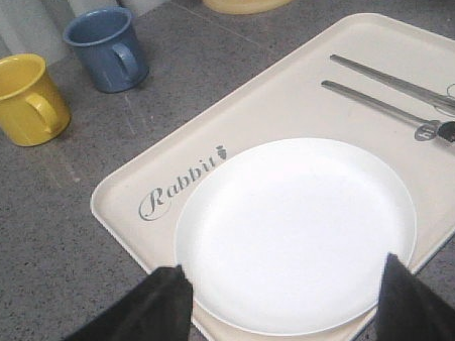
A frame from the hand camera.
### What's the actual width across the white plate? Roughly is fine. Reply in plain English.
The span of the white plate from edge to edge is 7 in.

### need distance the fork located at x=452, y=131 to the white plate located at x=289, y=231
Roughly is fine. Reply in plain English.
distance from the fork located at x=452, y=131 to the white plate located at x=289, y=231 is roughly 7 in

### How far off is the tray from whoever took this picture? Roughly is fine. Reply in plain English.
The tray has a depth from the camera of 17 in.

### What is the distance between the camera and the fork located at x=452, y=131? Roughly is fine. Reply in plain English.
In camera coordinates, the fork located at x=452, y=131 has a depth of 17 in.

